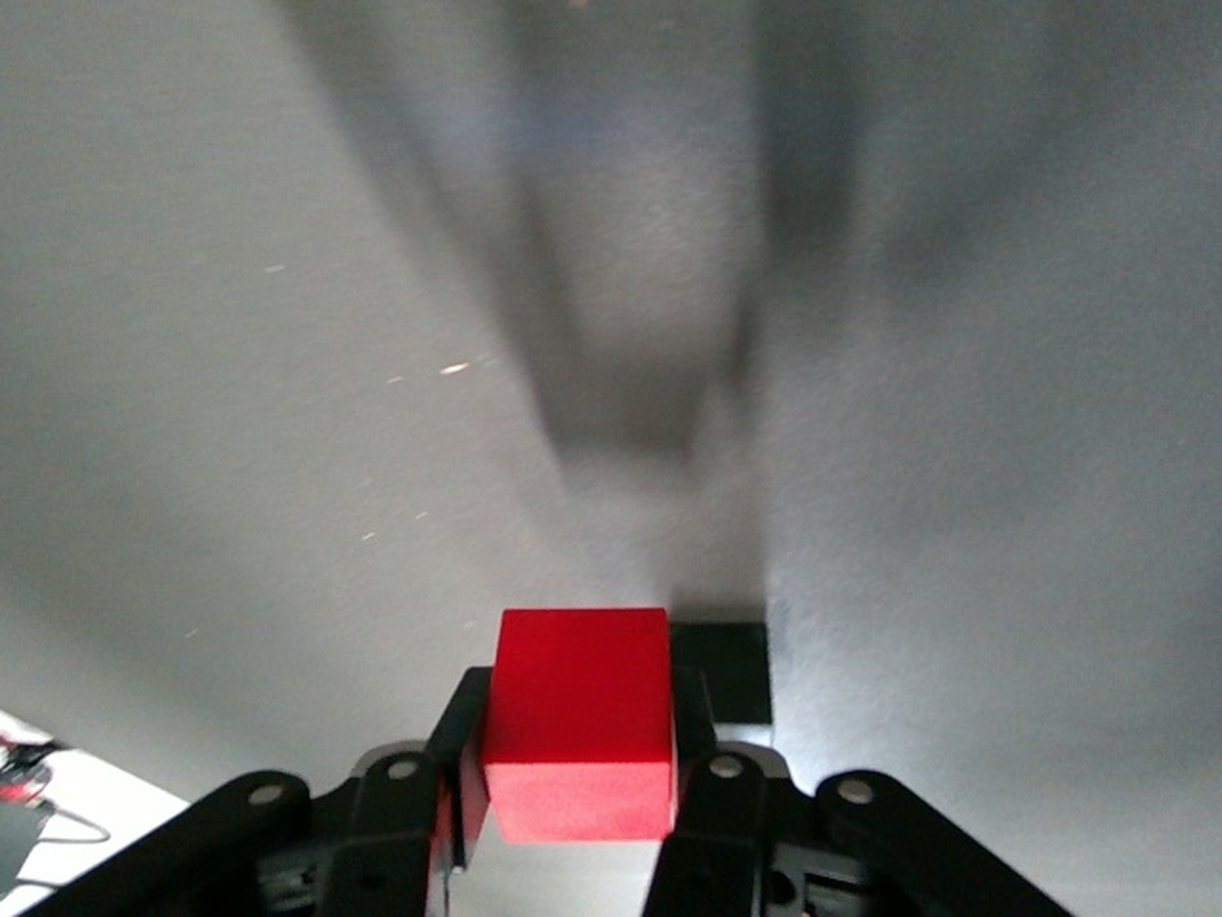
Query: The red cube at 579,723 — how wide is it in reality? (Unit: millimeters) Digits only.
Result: 35
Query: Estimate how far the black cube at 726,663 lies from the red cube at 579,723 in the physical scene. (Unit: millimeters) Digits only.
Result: 104
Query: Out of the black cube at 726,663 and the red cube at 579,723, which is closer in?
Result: red cube
